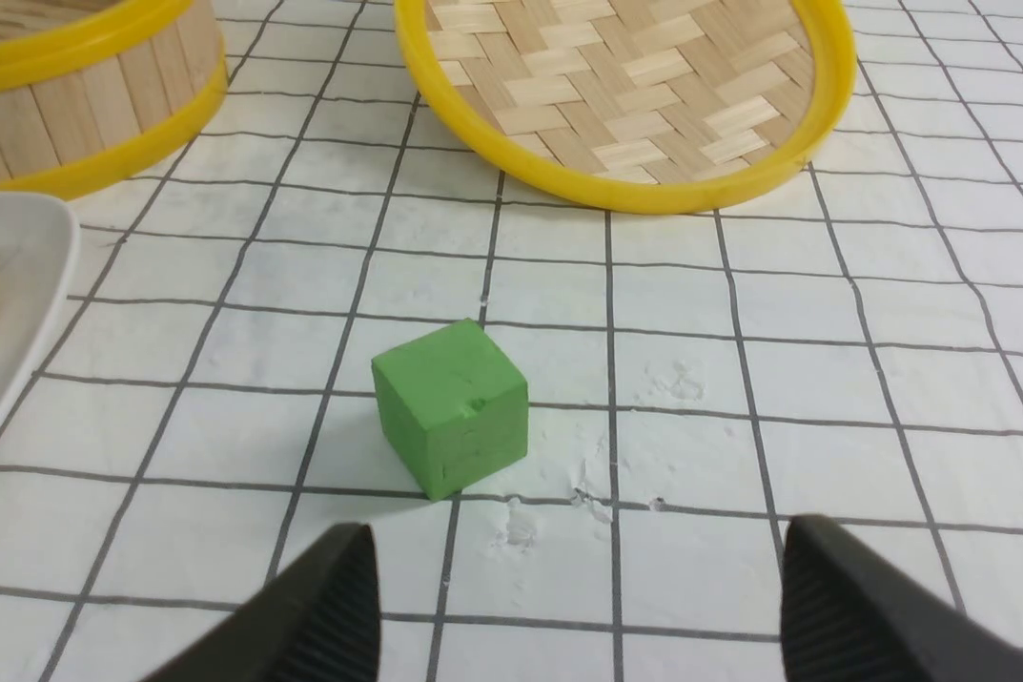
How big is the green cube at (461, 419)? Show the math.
Physical span: about 4.6 cm
Edge pixels: (420, 337), (488, 474)
Apparent span = sqrt((488 - 420)^2 + (474 - 337)^2) = 153 px
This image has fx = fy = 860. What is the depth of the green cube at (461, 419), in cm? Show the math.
Distance from the camera = focal length * physical span / apparent span = 860 * 4.6 / 153 = 25.9 cm
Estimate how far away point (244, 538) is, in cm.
25.0
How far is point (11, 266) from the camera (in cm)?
31.4
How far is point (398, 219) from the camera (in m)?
0.367
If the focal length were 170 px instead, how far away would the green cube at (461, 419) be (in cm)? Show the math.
Distance from the camera = focal length * physical span / apparent span = 170 * 4.6 / 153 = 5.1 cm
